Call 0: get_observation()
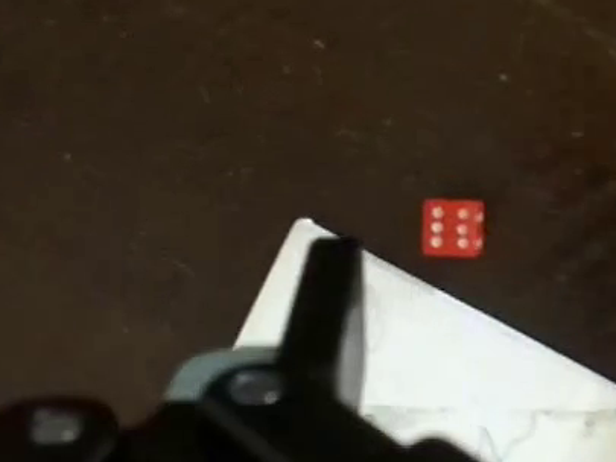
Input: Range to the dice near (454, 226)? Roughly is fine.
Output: Around 0.30 m.
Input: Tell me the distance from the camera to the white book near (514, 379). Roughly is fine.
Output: Approximately 0.31 m.
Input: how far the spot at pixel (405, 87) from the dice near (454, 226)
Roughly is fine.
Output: About 0.04 m.
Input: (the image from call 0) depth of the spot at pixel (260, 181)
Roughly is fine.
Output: Somewhere near 0.33 m.
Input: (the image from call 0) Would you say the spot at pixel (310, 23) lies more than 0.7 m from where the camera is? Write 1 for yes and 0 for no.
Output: 0
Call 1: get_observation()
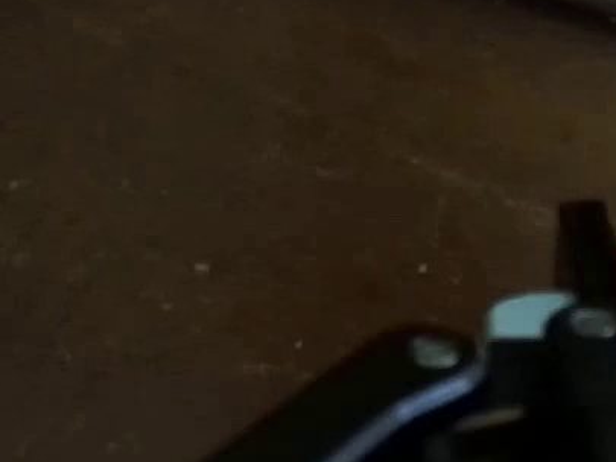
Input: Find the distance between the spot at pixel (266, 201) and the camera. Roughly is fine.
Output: Roughly 0.28 m.
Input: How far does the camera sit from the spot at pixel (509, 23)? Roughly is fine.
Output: Roughly 0.28 m.
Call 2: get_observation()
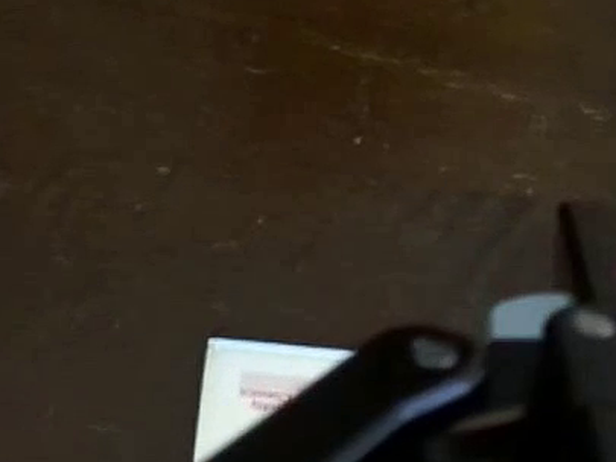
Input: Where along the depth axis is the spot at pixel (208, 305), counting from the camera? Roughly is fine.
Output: Somewhere near 0.33 m.
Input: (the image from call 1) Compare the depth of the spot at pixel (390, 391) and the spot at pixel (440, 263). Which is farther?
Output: The spot at pixel (440, 263), by depth.
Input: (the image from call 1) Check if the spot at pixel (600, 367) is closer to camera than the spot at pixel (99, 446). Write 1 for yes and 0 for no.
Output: 1
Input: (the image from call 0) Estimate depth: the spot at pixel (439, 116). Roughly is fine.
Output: It's about 0.31 m away.
